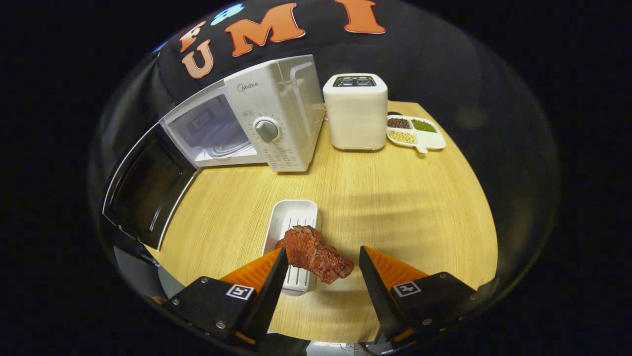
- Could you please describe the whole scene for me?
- A gripper with two orange and black fingers is reaching over a tabletop, where a reddish-brown piece that looks like meat rests partly on a slotted tray. Behind it are an open microwave, a toaster and a small divided dish holding little pieces of food. Large colourful letters are mounted on the dark wall at the back.
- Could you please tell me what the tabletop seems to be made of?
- Light-coloured wood
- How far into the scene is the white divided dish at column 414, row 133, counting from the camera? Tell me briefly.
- I'd estimate 34.8cm.
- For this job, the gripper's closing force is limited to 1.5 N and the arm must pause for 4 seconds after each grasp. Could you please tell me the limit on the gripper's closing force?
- The gripper's closing force is limited to 1.5 N.
